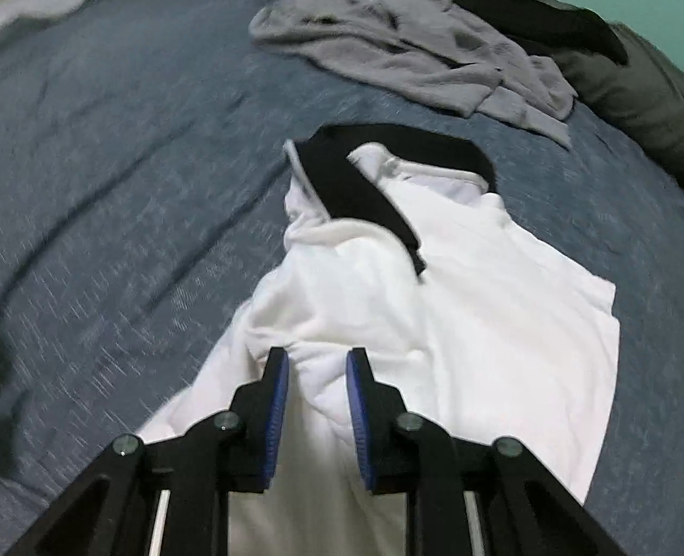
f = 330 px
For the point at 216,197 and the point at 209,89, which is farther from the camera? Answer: The point at 209,89 lies farther out.
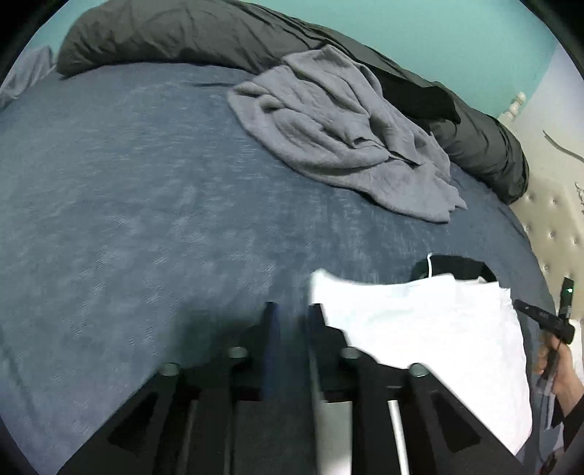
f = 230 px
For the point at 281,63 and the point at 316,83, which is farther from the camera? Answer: The point at 281,63 lies farther out.
